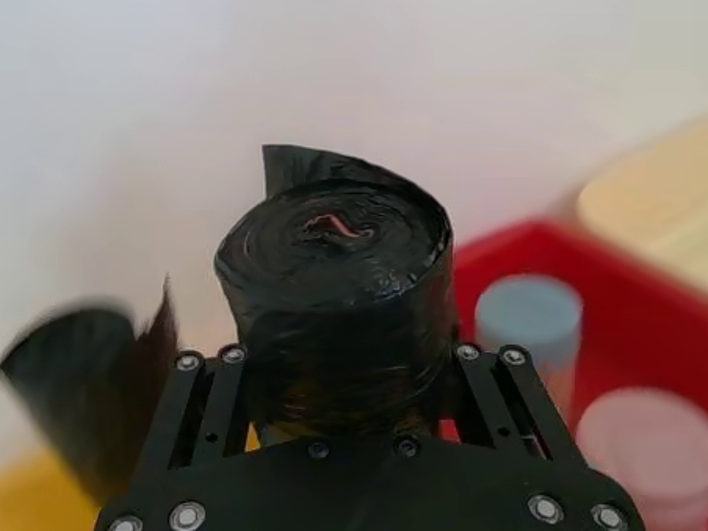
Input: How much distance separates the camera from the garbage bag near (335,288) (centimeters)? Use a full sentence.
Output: The depth of the garbage bag near (335,288) is 13 centimeters.
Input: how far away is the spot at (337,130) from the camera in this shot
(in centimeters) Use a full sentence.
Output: The distance between the lens and the spot at (337,130) is 32 centimeters.
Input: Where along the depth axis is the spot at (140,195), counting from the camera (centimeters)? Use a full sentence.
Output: The estimated depth of the spot at (140,195) from the camera is 29 centimeters.
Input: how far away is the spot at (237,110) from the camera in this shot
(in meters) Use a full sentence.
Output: The z-distance from the camera to the spot at (237,110) is 0.29 meters.
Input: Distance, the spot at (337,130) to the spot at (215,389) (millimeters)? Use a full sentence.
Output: From the spot at (337,130) to the spot at (215,389) it is 206 millimeters.
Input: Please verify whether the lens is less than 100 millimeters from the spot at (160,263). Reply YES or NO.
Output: NO
